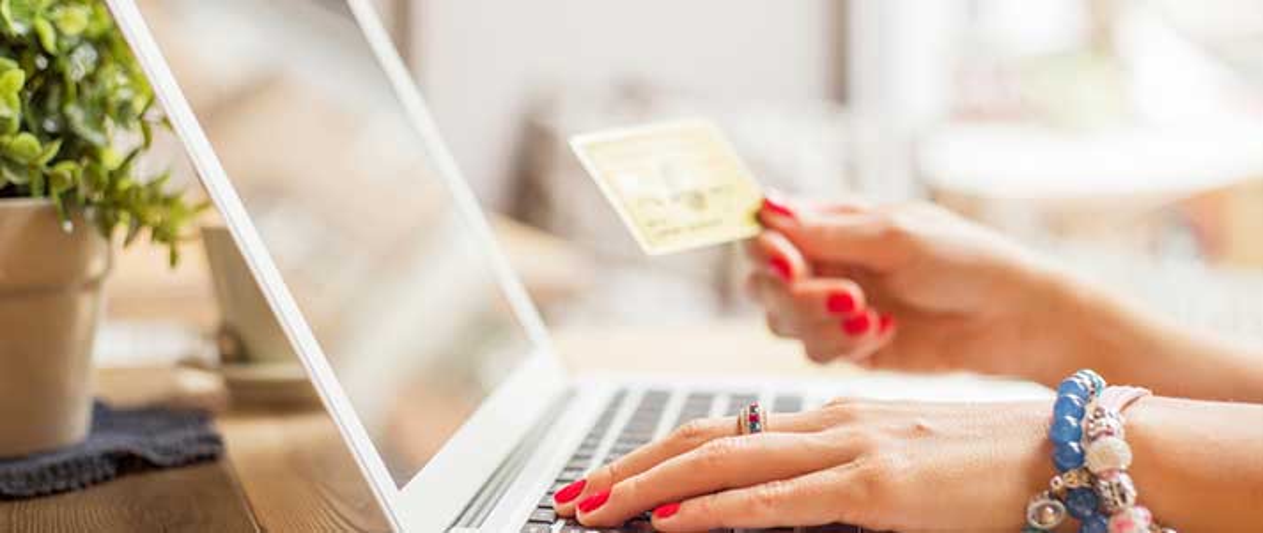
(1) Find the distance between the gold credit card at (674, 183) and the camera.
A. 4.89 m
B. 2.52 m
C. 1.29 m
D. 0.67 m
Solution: D. 0.67 m
